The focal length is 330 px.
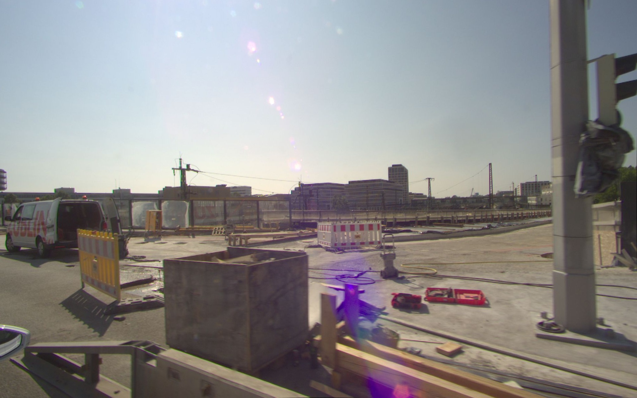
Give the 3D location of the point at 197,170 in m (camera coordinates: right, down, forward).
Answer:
(-12.65, -3.46, 34.03)

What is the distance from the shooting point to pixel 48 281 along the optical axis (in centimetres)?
697

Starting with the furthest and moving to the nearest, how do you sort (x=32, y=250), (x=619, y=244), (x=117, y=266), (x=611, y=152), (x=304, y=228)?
(x=304, y=228)
(x=32, y=250)
(x=619, y=244)
(x=117, y=266)
(x=611, y=152)

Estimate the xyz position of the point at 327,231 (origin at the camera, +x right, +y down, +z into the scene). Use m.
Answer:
(0.37, 1.06, 13.62)

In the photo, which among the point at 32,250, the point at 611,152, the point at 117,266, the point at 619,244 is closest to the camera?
the point at 611,152

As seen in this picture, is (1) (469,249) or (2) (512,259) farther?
(1) (469,249)

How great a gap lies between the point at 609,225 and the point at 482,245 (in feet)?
19.1

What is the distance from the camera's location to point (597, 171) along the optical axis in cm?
373

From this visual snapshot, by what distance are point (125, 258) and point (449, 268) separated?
33.1ft

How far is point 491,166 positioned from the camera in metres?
73.2

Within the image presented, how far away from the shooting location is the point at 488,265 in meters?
8.34

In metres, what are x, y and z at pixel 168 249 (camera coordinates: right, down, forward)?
(-6.31, 1.78, 13.63)

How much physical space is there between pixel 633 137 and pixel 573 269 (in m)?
1.57

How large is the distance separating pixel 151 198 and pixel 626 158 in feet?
70.1

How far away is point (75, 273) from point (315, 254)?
712 centimetres

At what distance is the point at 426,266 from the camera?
8.46m

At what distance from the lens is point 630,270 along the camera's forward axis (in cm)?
707

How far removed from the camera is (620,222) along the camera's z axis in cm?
865

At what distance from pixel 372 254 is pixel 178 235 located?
40.5 feet

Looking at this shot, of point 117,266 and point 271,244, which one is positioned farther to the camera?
point 271,244

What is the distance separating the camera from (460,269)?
25.8 feet

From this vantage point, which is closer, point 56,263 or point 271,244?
point 56,263

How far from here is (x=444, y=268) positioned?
8029mm
